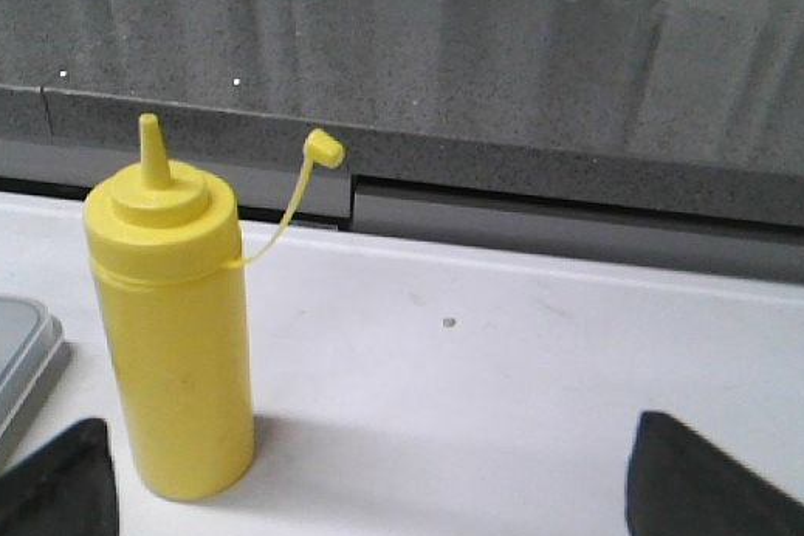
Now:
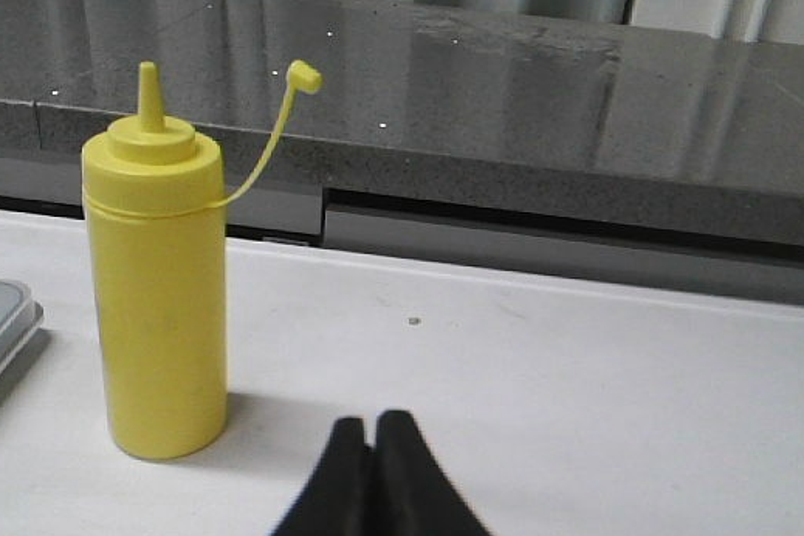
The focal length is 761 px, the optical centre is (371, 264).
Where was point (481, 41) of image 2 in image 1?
out of view
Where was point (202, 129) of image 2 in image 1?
[220, 114]
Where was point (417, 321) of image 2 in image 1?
[452, 322]
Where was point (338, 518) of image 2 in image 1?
on the gripper
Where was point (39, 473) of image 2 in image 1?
hidden
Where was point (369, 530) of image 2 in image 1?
on the gripper
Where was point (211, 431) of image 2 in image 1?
[238, 470]
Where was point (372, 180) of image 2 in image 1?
[404, 166]
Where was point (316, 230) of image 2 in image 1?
[345, 213]
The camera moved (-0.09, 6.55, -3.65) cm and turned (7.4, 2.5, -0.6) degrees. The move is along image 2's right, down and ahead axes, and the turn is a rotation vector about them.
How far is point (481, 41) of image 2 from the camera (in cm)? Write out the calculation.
In image 1: out of view, so can't triangulate
Depth by eye ≈ 92.3 cm
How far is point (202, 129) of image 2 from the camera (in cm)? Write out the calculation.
In image 1: (220, 114)
Lens distortion: small
With the camera's turn undone = (220, 114) rotated by (-7.4, -2.5, 0.6) degrees = (189, 211)
Disparity in y = 211 - 129 = 82 px
Pixels from centre = 211 - 264 = -53 px
Depth = (focal length * move down - pixels from centre * move ahead) / disparity = (761 * 6.55 - (-53) * (-3.65)) / 82 = (4984.55 - 193.45) / 82 = 4791.1 / 82 = 58.4 cm
